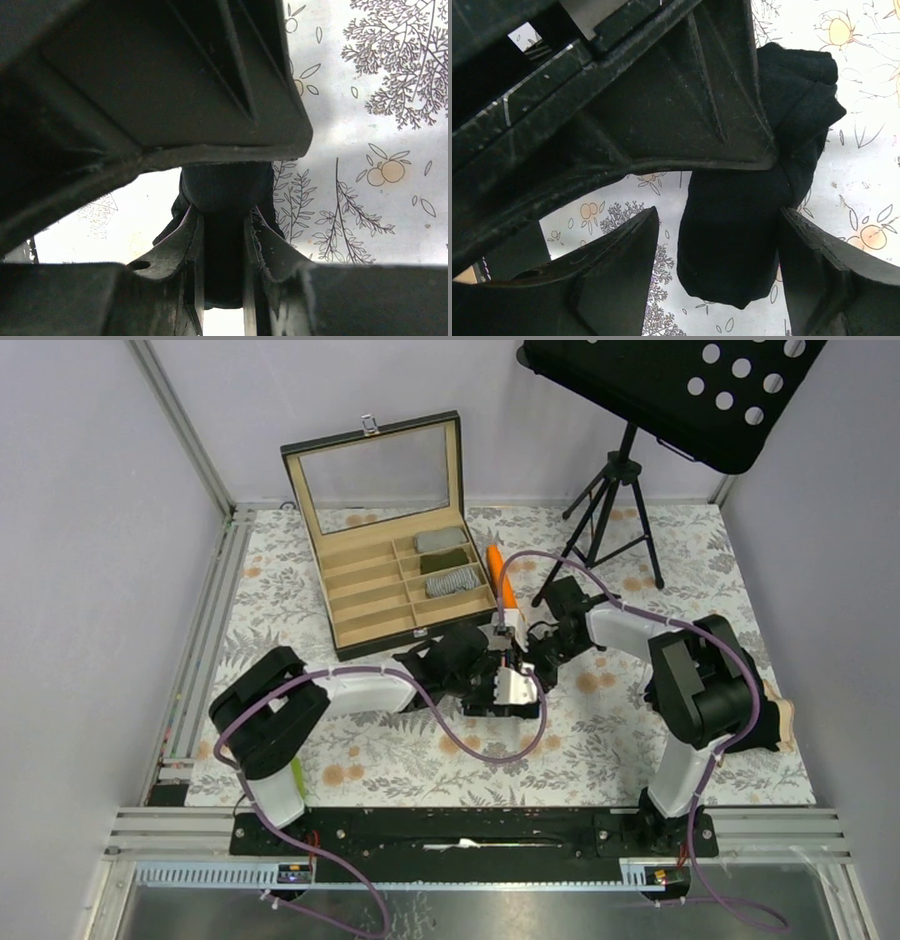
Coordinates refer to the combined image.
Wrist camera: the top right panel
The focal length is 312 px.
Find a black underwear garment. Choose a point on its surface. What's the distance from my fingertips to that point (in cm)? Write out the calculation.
Where the fingertips would meet: pixel (717, 215), depth ≈ 14.9 cm
Black underwear garment: pixel (737, 233), depth ≈ 13.4 cm
Ahead = object depth − fingertip depth = 13.4 − 14.9 = -1.5 cm
Right of the fingertips ≈ 0.9 cm
Down from the fingertips ≈ 0.6 cm
Distance = √(ahead² + right² + down²) = √((-1.5)² + 0.9² + 0.6²) = 1.8 cm
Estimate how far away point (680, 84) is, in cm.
8.8
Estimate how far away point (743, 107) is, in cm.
11.0
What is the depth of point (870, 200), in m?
0.153
